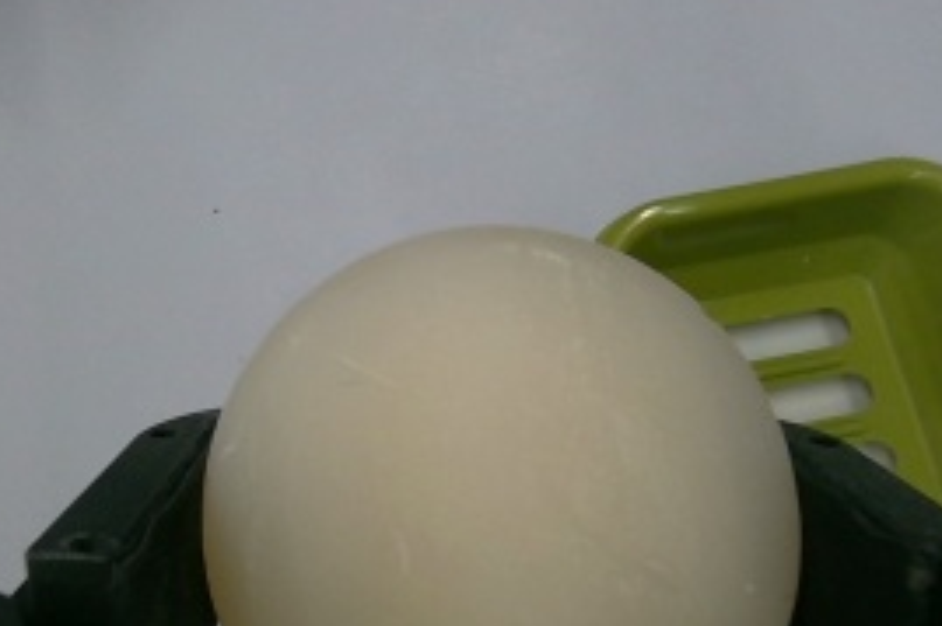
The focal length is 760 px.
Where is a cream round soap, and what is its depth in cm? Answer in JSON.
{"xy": [502, 508], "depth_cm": 7.1}
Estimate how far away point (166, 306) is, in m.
0.21
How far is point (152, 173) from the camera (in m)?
0.23
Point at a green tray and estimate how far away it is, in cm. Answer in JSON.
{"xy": [852, 264], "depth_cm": 19.0}
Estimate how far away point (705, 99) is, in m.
0.22
